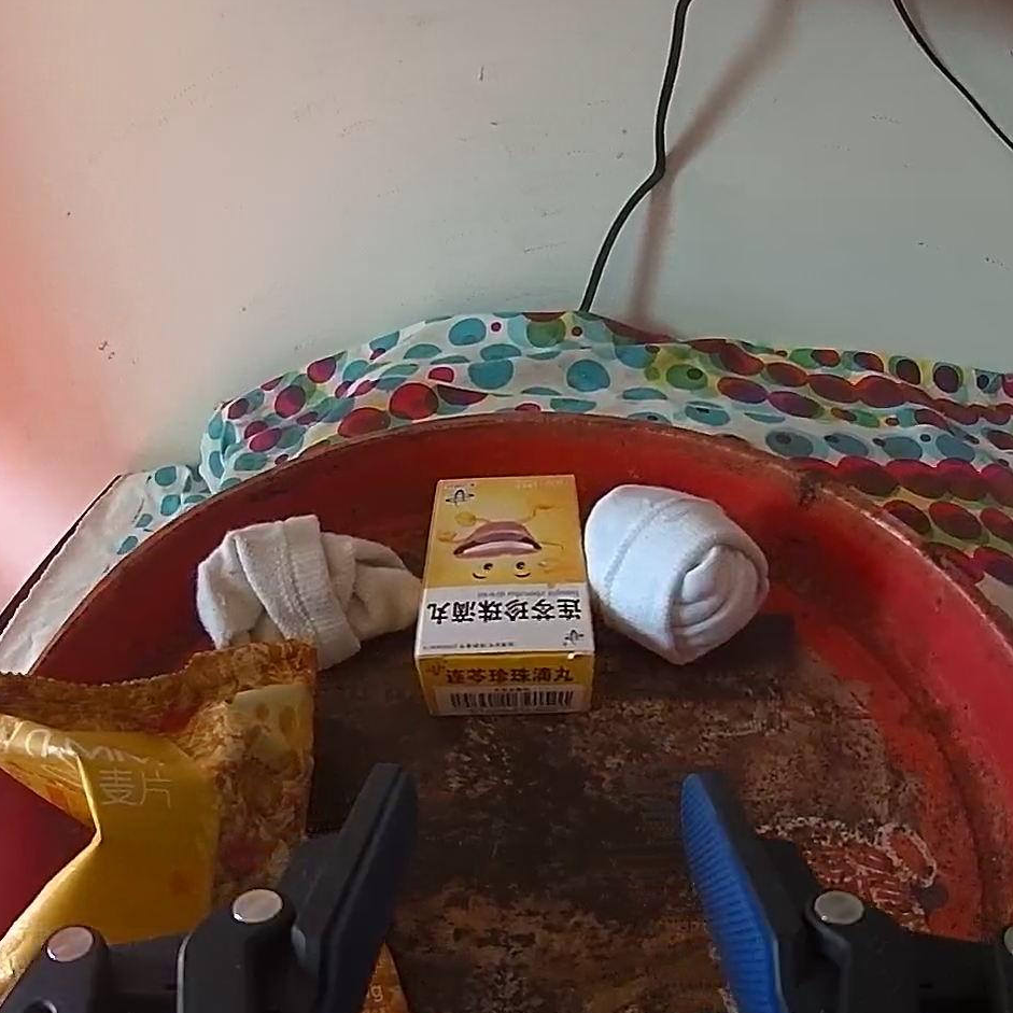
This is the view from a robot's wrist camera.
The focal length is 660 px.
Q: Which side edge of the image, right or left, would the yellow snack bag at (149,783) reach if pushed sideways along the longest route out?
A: Right
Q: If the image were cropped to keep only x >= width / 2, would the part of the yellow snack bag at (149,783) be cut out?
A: Yes
